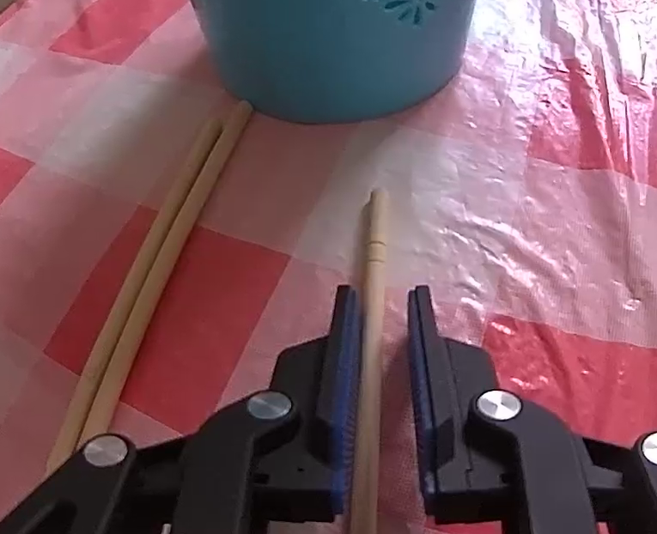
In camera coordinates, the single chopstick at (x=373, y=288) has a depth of 0.137 metres.
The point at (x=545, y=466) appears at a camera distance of 0.068 metres.
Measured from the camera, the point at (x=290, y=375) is 0.098 metres away.
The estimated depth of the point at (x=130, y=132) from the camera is 0.179 metres.
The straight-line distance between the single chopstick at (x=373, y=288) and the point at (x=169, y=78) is 0.122 metres.
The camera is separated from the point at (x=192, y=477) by 0.070 metres.
